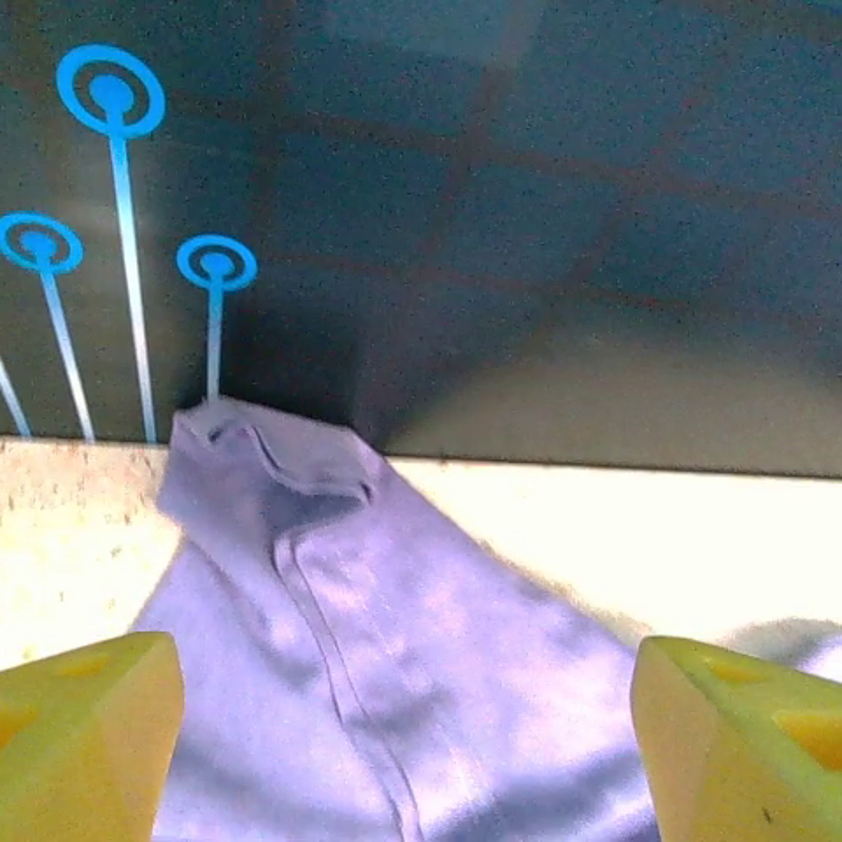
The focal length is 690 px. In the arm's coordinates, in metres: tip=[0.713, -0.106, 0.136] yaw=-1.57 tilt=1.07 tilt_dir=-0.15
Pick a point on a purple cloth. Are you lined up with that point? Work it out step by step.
Purple cloth: pixel (386, 688)
Where the gripper would land if it went straight down: (297, 761)
Offset right in the image ≈ 0.024 m
Offset up in the image ≈ 0.020 m
Image right, in the arm's axes = (cos(yaw), sin(yaw)) = (cos(-1.57), sin(-1.57)) = (0.001, -1.000)
Image up, in the arm's axes = (-sin(yaw), cos(yaw)) = (1.000, 0.001)
Move = offset right × image right + offset up × image up = 0.024 × (0.001, -1.000) + 0.020 × (1.000, 0.001) = (0.020, -0.024) m
Goal = tip + move = (0.713, -0.106) + (0.020, -0.024) = (0.733, -0.130) m
Length of the move = √(0.020² + (-0.024)²) = 0.031 m
Lined up (within 0.02 m)? 0.031 ≥ 0.02, so no
